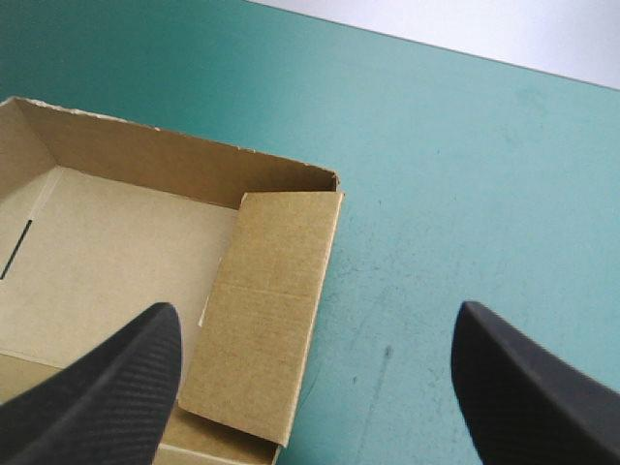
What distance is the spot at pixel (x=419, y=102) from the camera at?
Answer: 528 mm
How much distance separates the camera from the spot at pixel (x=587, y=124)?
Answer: 524 mm
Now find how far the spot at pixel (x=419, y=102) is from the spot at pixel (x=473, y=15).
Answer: 142 mm
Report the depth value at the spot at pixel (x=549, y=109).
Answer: 530 mm
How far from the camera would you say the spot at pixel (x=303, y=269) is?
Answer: 325 mm
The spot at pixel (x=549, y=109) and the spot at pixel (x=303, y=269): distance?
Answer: 369 mm
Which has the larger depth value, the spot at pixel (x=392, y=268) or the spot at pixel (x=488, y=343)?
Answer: the spot at pixel (x=392, y=268)
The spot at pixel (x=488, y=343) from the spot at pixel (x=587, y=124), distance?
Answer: 515 mm
